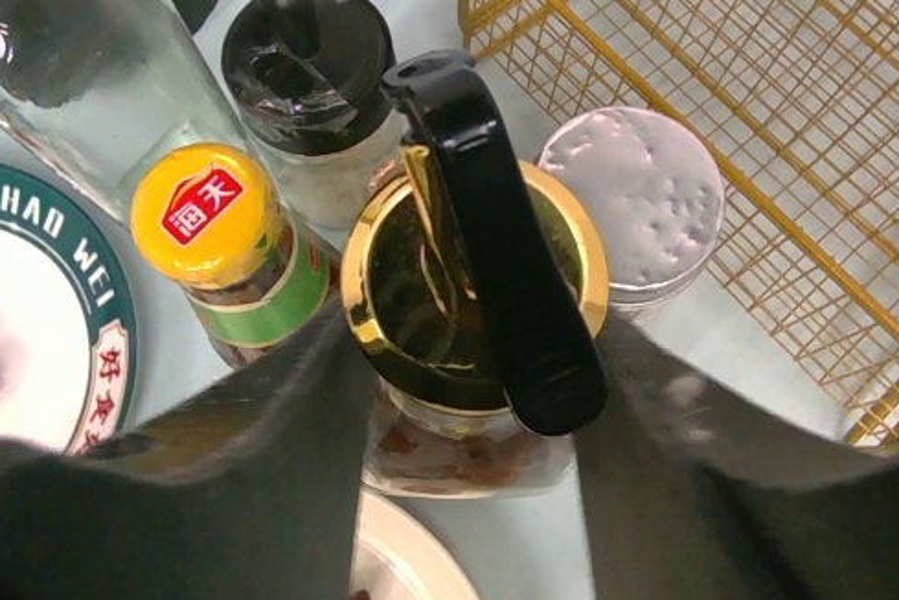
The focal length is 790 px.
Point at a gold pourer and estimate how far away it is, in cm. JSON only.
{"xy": [477, 275], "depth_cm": 9.5}
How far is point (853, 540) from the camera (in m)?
0.03
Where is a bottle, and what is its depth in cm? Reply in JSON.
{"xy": [43, 26], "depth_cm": 18.5}
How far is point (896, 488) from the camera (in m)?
0.03
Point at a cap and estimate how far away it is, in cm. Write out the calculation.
Location: (206, 216)
Endpoints: (155, 164), (258, 267)
Size in pixels = √((258 - 155)² + (267 - 164)²) = 146 px
Physical size ≈ 3.4 cm
Depth = focal length · physical size / size in pixels = 790 · 3.4 / 146 = 18.4 cm
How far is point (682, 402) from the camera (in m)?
0.09
